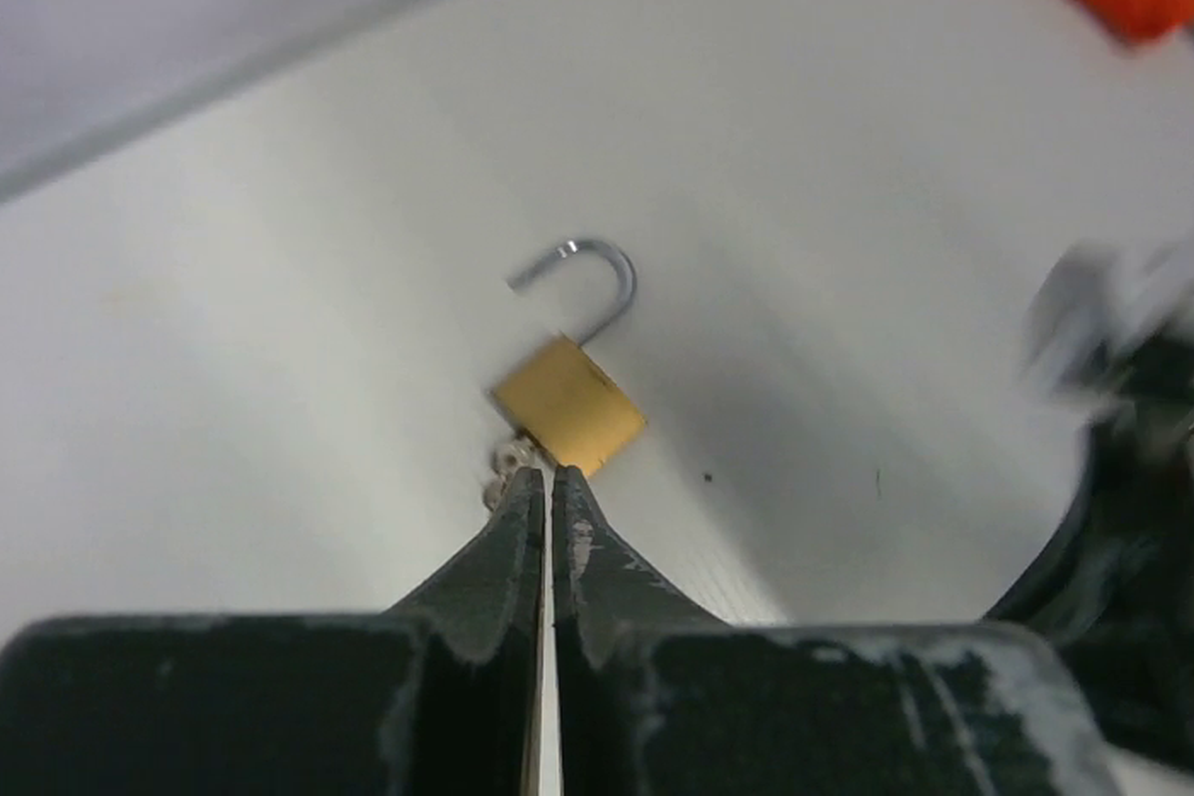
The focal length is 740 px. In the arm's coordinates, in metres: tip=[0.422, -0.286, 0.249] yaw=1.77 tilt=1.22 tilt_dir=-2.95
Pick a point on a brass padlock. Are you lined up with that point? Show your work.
Brass padlock: at (561, 399)
Going straight down, the gripper lands at: (543, 581)
Gap right in the image ≈ 0.009 m
Gap up in the image ≈ 0.089 m
Image right, in the arm's axes = (cos(yaw), sin(yaw)) = (cos(1.77), sin(1.77)) = (-0.198, 0.980)
Image up, in the arm's axes = (-sin(yaw), cos(yaw)) = (-0.980, -0.198)
Move = gap right × image right + gap up × image up = 0.009 × (-0.198, 0.980) + 0.089 × (-0.980, -0.198) = (-0.089, -0.009) m
Target = tip + move = (0.422, -0.286) + (-0.089, -0.009) = (0.333, -0.295) m
Distance to move = √((-0.089)² + (-0.009)²) = 0.089 m
Lined up (within 0.02 m)? 0.089 ≥ 0.02, so no
